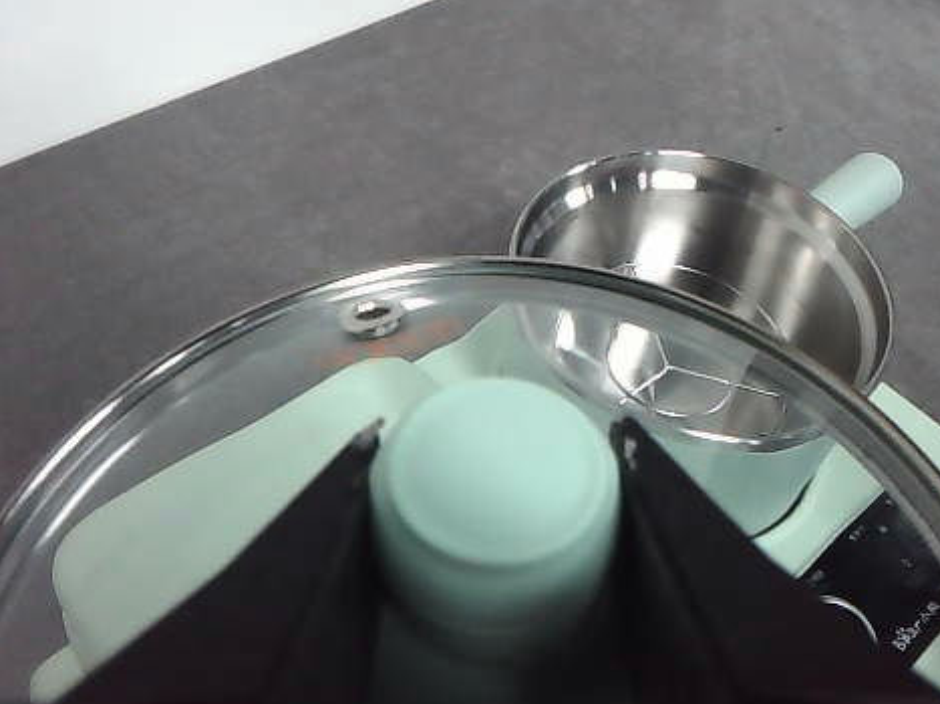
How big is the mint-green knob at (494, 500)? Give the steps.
Actual size ≈ 3.2 cm
Opposite edges: (494, 379), (494, 658)
Apparent size = 658 − 379 = 279 px
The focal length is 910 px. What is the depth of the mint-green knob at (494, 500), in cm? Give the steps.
Depth = focal length × actual size / apparent size = 910 × 3.2 / 279 = 10.4 cm
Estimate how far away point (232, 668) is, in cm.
7.2
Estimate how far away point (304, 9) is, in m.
0.696
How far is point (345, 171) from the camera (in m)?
0.618
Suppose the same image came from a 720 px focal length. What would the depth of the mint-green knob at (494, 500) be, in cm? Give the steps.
Depth = focal length × actual size / apparent size = 720 × 3.2 / 279 = 8.3 cm
